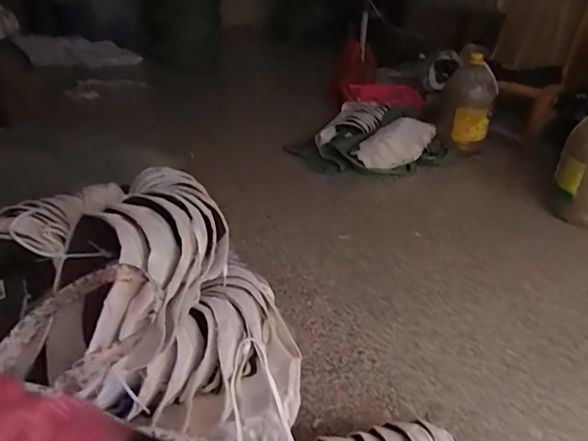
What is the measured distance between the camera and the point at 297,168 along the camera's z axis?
163.6cm

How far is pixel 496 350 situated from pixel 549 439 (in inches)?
8.45

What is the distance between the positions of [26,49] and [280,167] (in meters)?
0.918

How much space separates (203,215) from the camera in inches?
25.43

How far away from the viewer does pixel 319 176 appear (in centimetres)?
164.9

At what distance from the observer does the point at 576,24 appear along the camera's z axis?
1918 millimetres

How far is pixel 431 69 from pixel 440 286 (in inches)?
49.30

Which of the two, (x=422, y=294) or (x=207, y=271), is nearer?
(x=207, y=271)

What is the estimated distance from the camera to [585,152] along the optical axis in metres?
1.446

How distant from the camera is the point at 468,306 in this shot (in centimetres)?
120.2

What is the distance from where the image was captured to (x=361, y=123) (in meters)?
1.869

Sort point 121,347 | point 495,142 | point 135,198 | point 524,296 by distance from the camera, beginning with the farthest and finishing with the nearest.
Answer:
point 495,142
point 524,296
point 135,198
point 121,347

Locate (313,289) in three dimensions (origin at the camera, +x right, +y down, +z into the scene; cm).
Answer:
(4.7, 16.5, 121.2)

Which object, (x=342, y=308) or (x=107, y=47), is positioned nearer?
(x=342, y=308)

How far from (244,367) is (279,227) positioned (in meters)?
0.660

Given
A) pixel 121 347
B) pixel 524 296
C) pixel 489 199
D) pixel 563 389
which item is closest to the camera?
pixel 121 347

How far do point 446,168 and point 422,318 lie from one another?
807 mm

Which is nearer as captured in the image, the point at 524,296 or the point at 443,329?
the point at 443,329

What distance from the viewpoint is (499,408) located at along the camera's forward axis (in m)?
0.967

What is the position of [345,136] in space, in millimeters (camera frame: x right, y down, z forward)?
(180, -295, 1770)

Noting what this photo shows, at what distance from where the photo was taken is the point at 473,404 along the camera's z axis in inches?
38.53

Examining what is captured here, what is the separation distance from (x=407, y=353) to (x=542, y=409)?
27.1 cm

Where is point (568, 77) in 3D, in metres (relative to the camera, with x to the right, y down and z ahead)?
(1.065, -0.555, 1.938)
